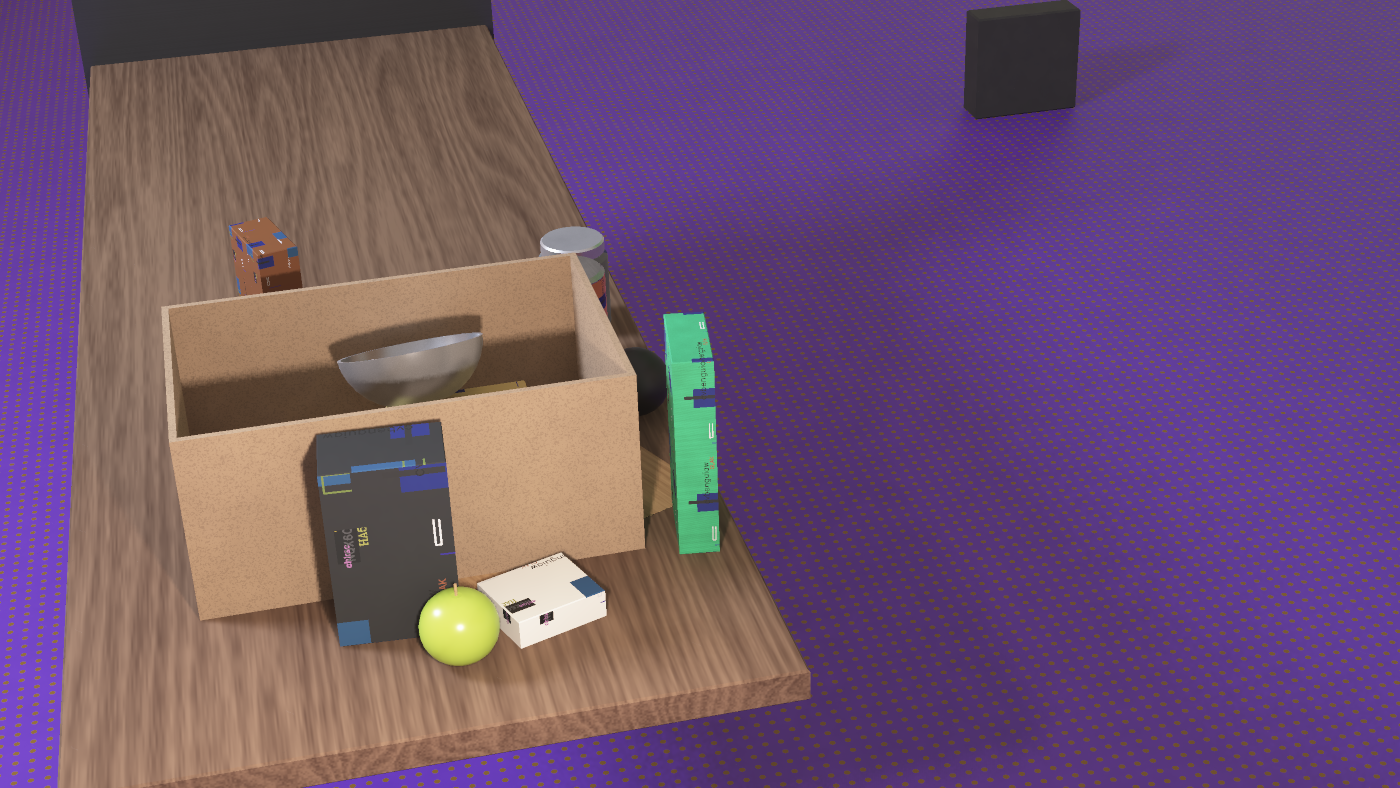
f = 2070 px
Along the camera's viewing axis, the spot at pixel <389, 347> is 1.9m out.
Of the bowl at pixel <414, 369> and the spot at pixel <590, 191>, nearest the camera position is the bowl at pixel <414, 369>.
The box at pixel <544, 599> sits 1.7m from the camera.
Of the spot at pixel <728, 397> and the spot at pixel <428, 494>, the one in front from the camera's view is the spot at pixel <428, 494>.
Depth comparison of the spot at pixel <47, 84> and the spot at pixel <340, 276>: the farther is the spot at pixel <47, 84>.
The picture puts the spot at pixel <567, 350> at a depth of 2.0m.
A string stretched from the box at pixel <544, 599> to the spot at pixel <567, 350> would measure 0.4m.
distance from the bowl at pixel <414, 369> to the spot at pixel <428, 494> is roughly 0.2m
